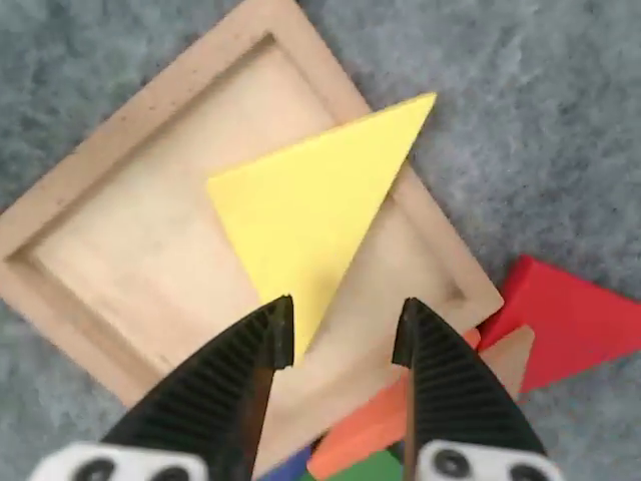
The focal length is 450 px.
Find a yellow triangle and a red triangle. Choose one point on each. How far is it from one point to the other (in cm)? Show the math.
Yellow triangle: at (311, 200), depth ≈ 13.3 cm
Red triangle: at (571, 316), depth ≈ 15.7 cm
Gap across the image ≈ 9.7 cm
Depth gap = 15.7 - 13.3 = 2.4 cm
Straight-line distance = √(gap across the image² + depth gap²) = √(9.7² + 2.4²) = 10.0 cm
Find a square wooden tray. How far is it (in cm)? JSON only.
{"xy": [120, 149], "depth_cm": 13.3}
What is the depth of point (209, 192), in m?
0.135
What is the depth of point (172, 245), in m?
0.146
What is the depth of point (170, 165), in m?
0.139
